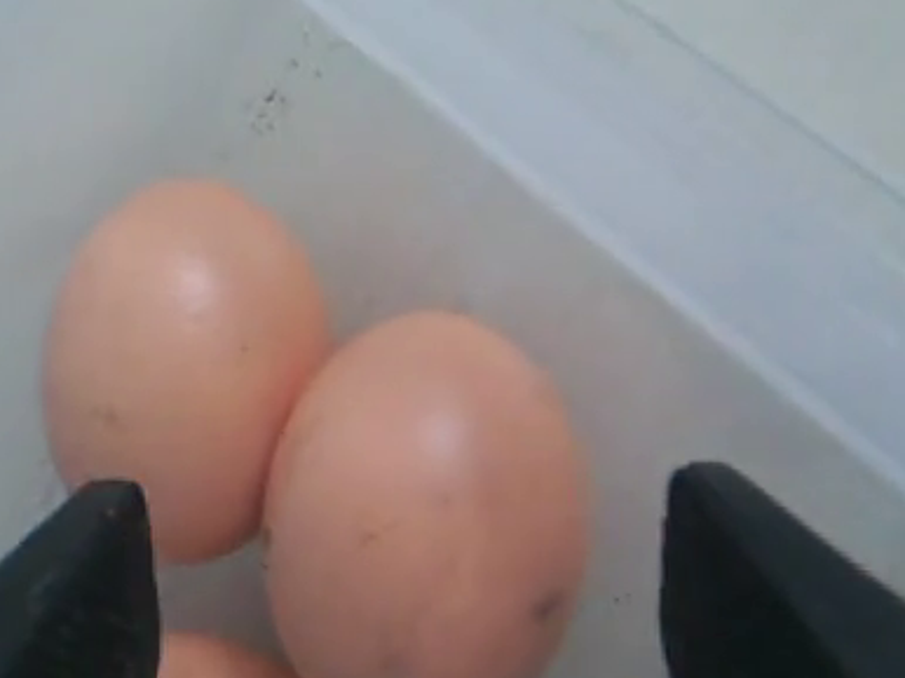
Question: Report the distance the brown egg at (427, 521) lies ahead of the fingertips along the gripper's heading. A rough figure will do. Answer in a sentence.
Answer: Depth-wise, along the approach, the brown egg at (427, 521) lies in front of the fingers by 1 cm.

